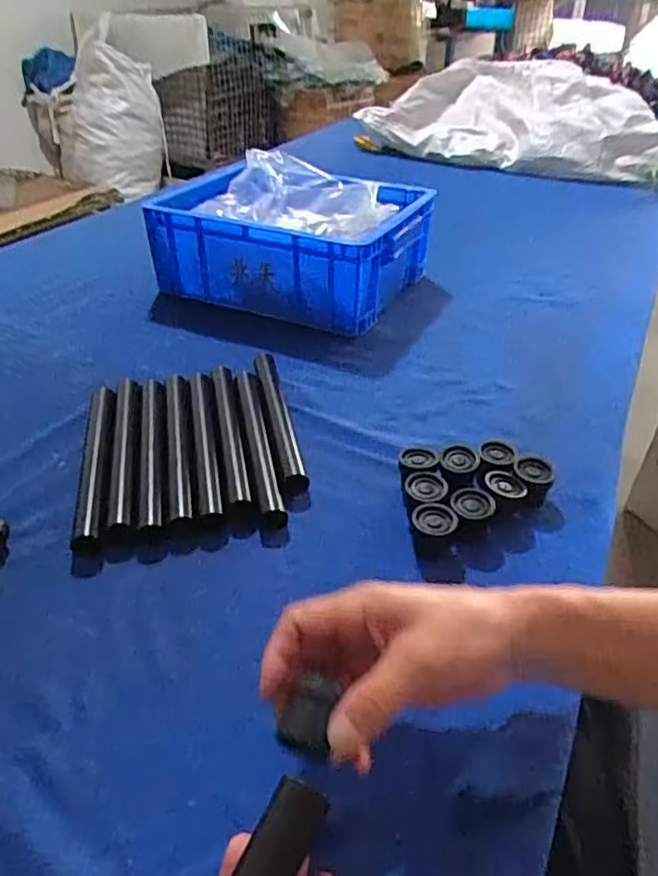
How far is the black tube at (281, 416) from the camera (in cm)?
63.3
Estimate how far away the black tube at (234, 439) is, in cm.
61.0
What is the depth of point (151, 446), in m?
0.58
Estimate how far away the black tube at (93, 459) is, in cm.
58.2
